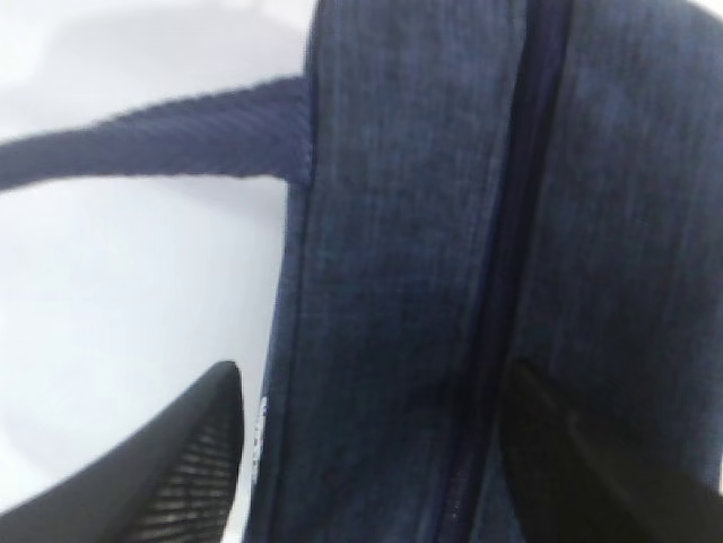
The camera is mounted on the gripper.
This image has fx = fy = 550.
Q1. What horizontal-and-vertical displacement aligns the gripper with the bag at (x=493, y=110)?
A1. The planar move that aligns the end effector with the bag at (x=493, y=110) is 2.2 cm right and 6.3 cm up.

Q2. Along the approach vector, what's the offset from the TCP to the bag at (x=493, y=110)?
A2. Measured along the approach axis, the fingertips are short of the bag at (x=493, y=110) by 1.1 cm.

